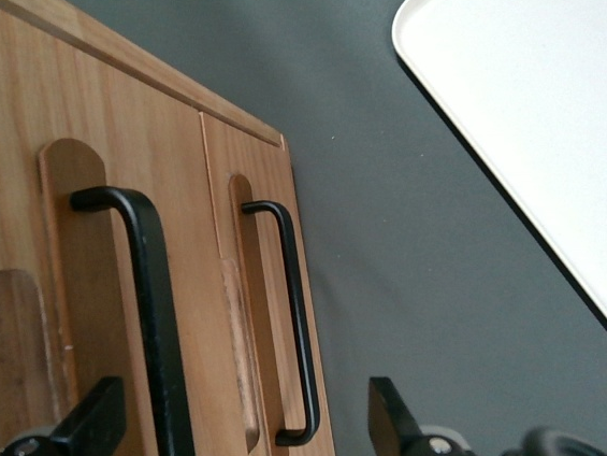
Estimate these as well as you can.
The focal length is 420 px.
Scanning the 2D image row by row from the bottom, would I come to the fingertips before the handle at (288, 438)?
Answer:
No
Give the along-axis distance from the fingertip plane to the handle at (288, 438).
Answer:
0.115 m
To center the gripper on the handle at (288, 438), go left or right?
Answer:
Right
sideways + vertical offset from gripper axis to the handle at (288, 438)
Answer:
Right: 0.023 m, down: 0.095 m
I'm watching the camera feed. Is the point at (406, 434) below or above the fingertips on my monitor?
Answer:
Below
